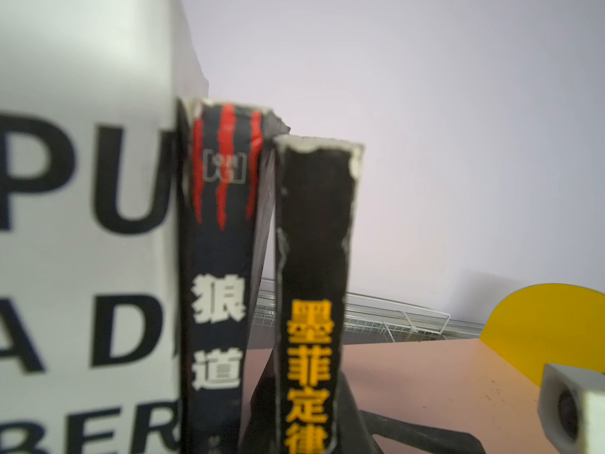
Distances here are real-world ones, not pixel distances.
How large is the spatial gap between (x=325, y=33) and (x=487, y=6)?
0.206 meters

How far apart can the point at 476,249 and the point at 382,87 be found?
0.291 meters

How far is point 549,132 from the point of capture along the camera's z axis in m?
0.421

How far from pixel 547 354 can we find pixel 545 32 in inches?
15.46

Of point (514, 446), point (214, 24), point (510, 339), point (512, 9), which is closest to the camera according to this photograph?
point (514, 446)

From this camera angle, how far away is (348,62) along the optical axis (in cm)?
35.5

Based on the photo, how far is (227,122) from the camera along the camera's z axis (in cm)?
4.9

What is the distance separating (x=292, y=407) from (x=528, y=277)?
60.1cm

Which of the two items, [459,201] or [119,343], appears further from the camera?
[459,201]

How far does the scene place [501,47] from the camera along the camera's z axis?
37.5 cm

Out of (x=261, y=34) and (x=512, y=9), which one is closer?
(x=261, y=34)

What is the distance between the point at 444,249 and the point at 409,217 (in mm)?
85

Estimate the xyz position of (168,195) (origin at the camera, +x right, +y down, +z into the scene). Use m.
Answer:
(-0.025, -0.005, 0.052)

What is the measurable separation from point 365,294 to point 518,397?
0.219 meters

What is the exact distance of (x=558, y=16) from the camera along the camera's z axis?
14.68 inches

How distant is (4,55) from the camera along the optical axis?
0.135 feet

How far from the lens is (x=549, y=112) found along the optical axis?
41.1cm

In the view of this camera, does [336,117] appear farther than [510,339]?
No

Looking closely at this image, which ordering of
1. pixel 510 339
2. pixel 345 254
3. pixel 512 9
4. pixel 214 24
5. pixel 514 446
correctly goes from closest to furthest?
1. pixel 345 254
2. pixel 514 446
3. pixel 214 24
4. pixel 512 9
5. pixel 510 339

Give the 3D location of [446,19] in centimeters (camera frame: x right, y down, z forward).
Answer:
(17.9, -24.1, 35.6)

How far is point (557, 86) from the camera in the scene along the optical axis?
40.1 centimetres

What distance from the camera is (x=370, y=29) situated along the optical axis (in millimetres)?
347

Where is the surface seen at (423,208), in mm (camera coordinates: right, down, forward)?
(184, -25, 432)
